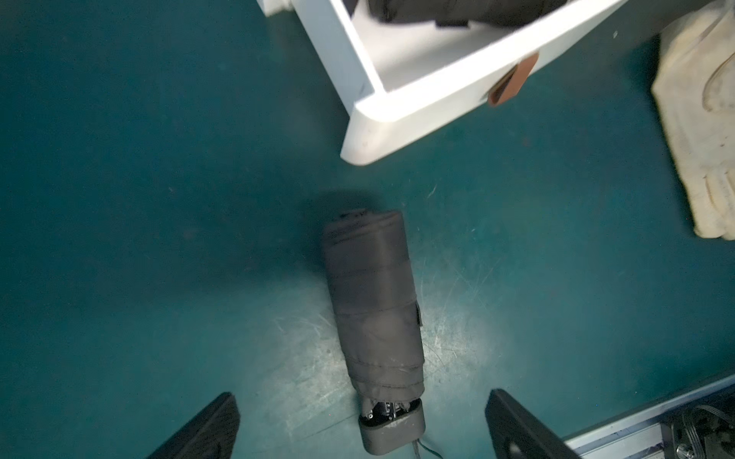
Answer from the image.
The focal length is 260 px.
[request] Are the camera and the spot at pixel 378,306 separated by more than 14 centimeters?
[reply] Yes.
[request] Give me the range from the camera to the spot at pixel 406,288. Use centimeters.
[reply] 18.2 centimeters.
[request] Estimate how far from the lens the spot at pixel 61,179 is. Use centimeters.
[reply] 18.6 centimeters.
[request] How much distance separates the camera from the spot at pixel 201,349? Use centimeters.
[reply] 20.4 centimeters.
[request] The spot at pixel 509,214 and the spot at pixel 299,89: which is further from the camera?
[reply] The spot at pixel 509,214.
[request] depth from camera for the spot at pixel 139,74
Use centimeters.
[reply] 19.4 centimeters.
